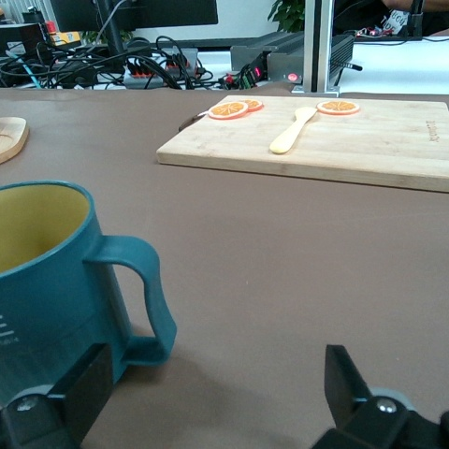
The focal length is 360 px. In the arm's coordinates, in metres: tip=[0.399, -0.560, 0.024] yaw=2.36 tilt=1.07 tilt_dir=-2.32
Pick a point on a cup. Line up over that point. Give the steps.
Cup: at (29, 290)
Going straight down, the gripper lands at: (225, 406)
Offset right in the picture: about -0.066 m
Offset up in the picture: about -0.001 m
Picture right, in the arm's axes = (cos(yaw), sin(yaw)) = (cos(2.36), sin(2.36)) = (-0.710, 0.704)
Picture up, in the arm's axes = (-sin(yaw), cos(yaw)) = (-0.704, -0.710)
Move = offset right * picture right + offset up * picture up = -0.066 * (-0.710, 0.704) + (-0.001) * (-0.704, -0.710) = (0.048, -0.046) m
Target = tip + move = (0.399, -0.560) + (0.048, -0.046) = (0.447, -0.606) m
Distance to move = sqrt(0.048^2 + (-0.046)^2) = 0.066 m
Lined up before moving (within 0.02 m)? 0.066 >= 0.02, so no
